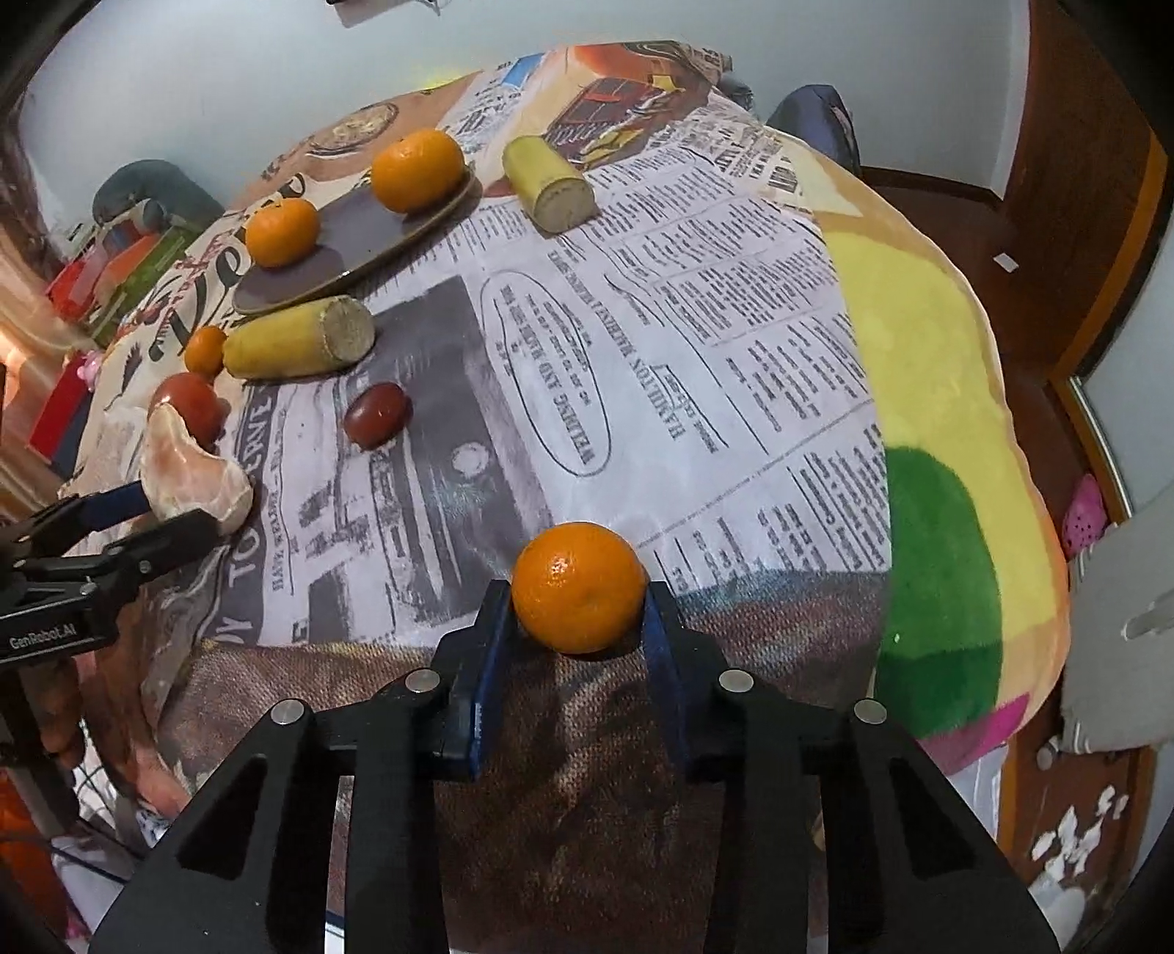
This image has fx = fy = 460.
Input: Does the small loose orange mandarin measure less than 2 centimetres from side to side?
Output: no
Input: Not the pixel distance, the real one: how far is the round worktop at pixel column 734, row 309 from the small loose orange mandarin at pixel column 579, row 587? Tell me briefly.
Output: Around 12.3 centimetres, point to point.
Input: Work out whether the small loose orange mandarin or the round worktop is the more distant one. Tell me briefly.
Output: Probably the round worktop.
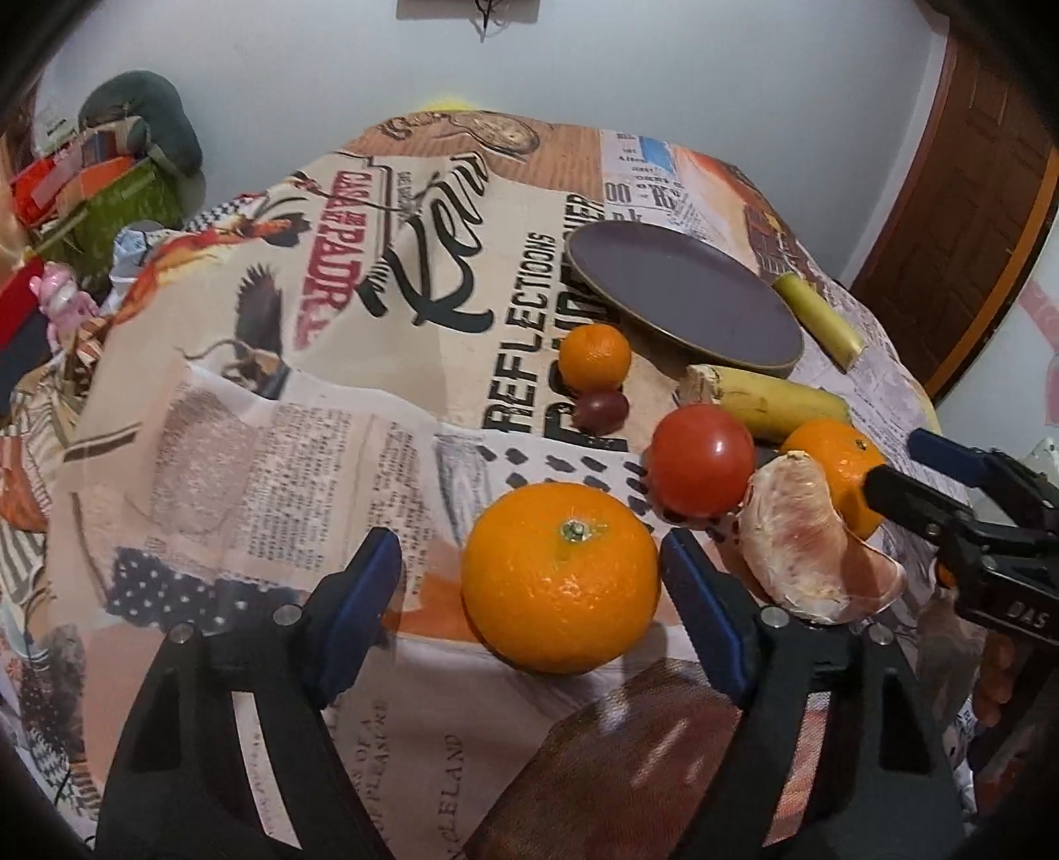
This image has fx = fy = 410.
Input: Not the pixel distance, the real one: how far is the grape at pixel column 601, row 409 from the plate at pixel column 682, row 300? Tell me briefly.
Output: Around 14.9 centimetres, point to point.
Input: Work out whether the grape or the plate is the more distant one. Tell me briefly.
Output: Probably the plate.
